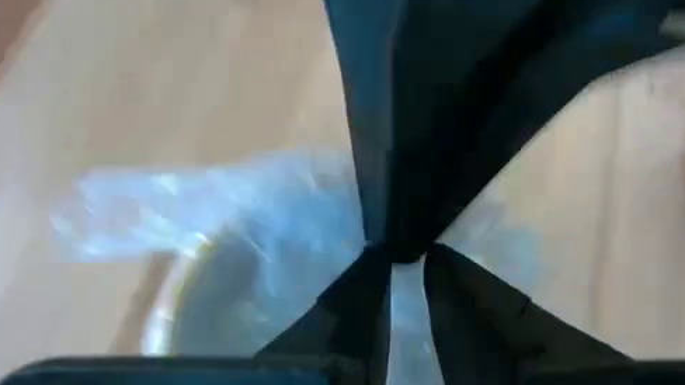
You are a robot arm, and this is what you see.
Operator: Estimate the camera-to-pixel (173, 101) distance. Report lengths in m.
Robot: 0.236 meters
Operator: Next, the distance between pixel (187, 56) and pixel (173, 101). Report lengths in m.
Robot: 0.027 meters
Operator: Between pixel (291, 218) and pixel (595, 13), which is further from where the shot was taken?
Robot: pixel (291, 218)
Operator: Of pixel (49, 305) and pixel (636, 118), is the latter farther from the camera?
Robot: yes
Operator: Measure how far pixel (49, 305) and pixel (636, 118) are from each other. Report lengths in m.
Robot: 0.356 meters
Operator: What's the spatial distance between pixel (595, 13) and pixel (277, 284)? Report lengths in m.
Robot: 0.183 meters
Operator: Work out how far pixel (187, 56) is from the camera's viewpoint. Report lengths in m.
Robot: 0.244 meters
